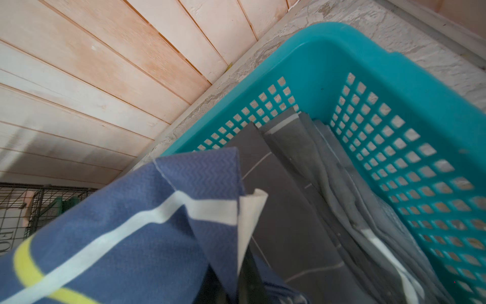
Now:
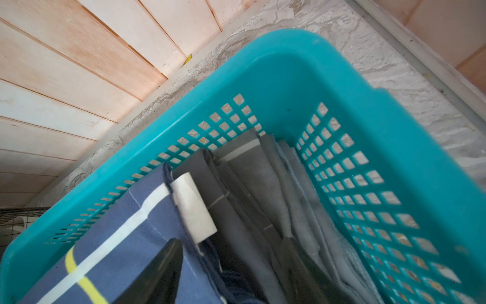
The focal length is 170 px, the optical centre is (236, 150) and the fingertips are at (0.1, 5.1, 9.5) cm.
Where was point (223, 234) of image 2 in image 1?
[268, 186]
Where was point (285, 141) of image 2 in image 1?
[320, 120]
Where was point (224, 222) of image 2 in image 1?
[269, 176]
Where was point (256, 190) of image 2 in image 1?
[295, 157]
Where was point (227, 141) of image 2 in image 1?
[270, 120]
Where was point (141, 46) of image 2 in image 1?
[194, 59]
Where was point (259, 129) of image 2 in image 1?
[296, 109]
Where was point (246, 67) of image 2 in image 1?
[288, 55]
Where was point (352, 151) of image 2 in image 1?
[378, 106]
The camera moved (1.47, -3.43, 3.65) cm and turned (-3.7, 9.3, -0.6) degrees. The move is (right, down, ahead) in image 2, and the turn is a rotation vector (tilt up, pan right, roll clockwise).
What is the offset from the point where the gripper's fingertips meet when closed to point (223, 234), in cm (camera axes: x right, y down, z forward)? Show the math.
Same point in image 1: (268, 186)
Lens distortion: small
Without the rotation = (268, 186) rotated by (3.7, -9.3, 0.6) degrees = (240, 174)
Disparity in y = 174 - 234 = -60 px
Pixels from centre = 174 - 150 = 24 px
Depth = (focal length * move down - pixels from centre * move ahead) / disparity = (170 * (-3.43) - 24 * 3.65) / (-60) = (-583.1 - 87.6) / (-60) = -670.7 / (-60) = 11.2 cm
Right of the camera ~ -0.8 cm
Down from the camera ~ 5.2 cm
From the fingertips = (right, down, depth) - fingertips = (-0.8, 5.2, 11.2) - (0.1, 5.1, 9.5) = (-0.9, 0.1, 1.7) cm
If I closed now, would that point be between the fingertips? maybe
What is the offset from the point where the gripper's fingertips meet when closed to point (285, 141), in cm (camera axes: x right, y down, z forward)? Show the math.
Same point in image 1: (320, 120)
Lens distortion: small
Without the rotation = (320, 120) rotated by (3.7, -9.3, 0.6) degrees = (289, 111)
Disparity in y = 111 - 141 = -30 px
Pixels from centre = 111 - 150 = -39 px
Depth = (focal length * move down - pixels from centre * move ahead) / disparity = (170 * (-3.43) - (-39) * 3.65) / (-30) = (-583.1 - (-142.35)) / (-30) = -440.75 / (-30) = 14.7 cm
Right of the camera = (x - centre x) * depth / focal length = (285 - 236) * 14.7 / 170 = 4.2 cm
Down from the camera = (y - centre y) * depth / focal length = (141 - 150) * 14.7 / 170 = -0.8 cm
From the fingertips = (right, down, depth) - fingertips = (4.2, -0.8, 14.7) - (0.1, 5.1, 9.5) = (4.1, -5.9, 5.2) cm
If I closed now, would that point be between the fingertips? no
